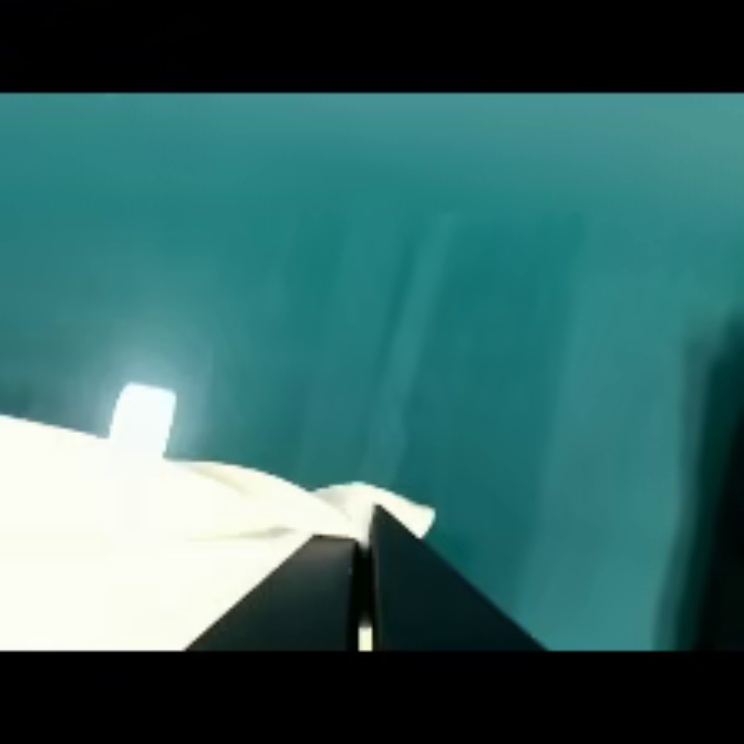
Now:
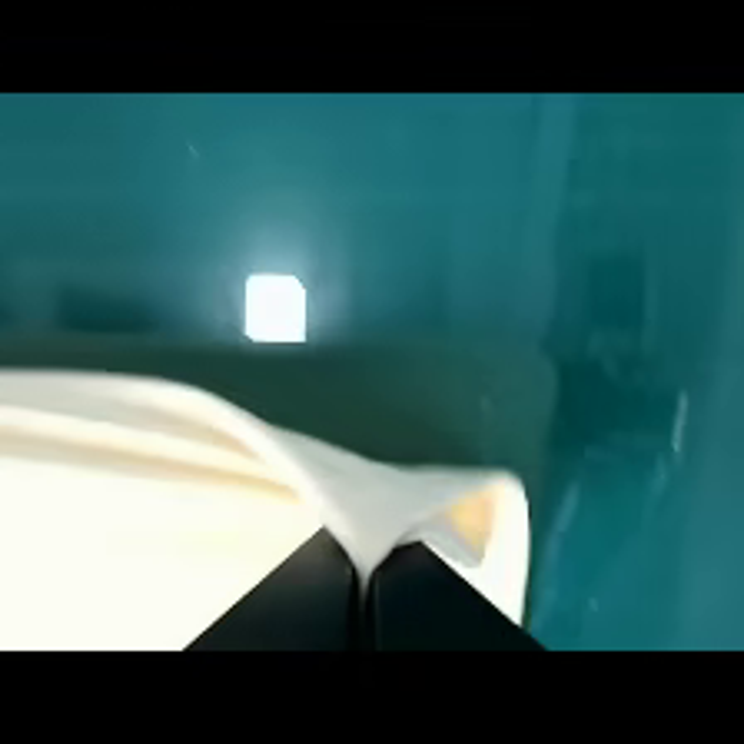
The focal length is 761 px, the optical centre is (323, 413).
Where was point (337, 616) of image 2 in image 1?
on the gripper
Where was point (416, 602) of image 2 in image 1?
on the gripper
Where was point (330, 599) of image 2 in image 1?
on the gripper
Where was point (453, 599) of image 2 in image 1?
on the gripper
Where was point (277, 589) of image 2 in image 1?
on the gripper
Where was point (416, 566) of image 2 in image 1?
on the gripper
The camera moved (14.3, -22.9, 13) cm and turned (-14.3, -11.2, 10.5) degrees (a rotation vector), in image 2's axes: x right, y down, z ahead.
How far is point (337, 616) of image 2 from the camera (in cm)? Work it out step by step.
Same point in image 1: it moves with the camera, so can't triangulate
Depth by eye: about 11.5 cm
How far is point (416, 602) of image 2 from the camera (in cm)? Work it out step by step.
Same point in image 1: it moves with the camera, so can't triangulate
Depth by eye: about 11.8 cm
